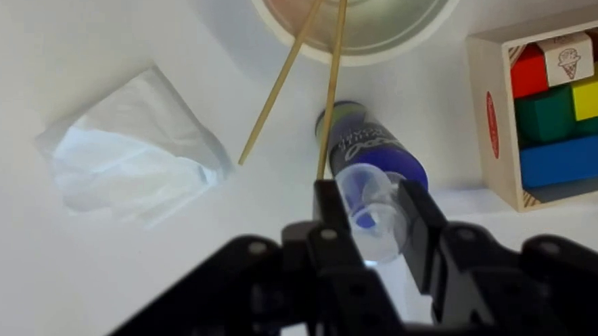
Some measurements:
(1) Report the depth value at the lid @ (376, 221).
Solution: Close to 16.3 cm.
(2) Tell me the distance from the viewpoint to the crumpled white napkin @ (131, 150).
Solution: Roughly 38.5 cm from the viewpoint.
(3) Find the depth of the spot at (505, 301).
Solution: 9.6 cm.
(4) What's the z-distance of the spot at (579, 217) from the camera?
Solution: I'd estimate 45.4 cm.
